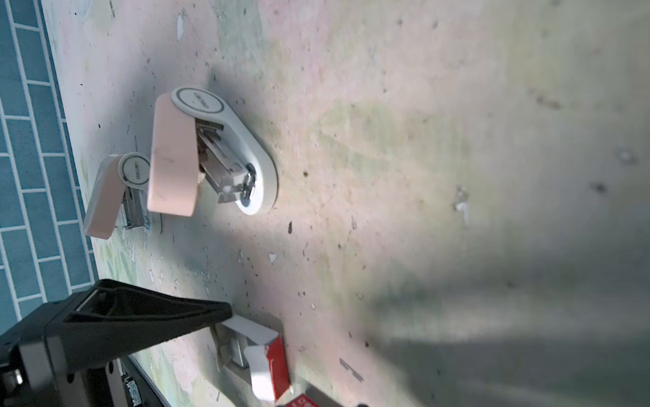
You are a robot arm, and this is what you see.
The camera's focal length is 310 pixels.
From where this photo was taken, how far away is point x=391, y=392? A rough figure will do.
10 centimetres
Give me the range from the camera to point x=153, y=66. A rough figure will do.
23 centimetres
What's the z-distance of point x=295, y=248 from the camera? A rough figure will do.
13 centimetres
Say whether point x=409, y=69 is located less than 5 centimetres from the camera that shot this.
no
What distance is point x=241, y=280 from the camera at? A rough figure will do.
17 centimetres
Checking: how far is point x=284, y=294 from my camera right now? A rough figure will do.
14 centimetres
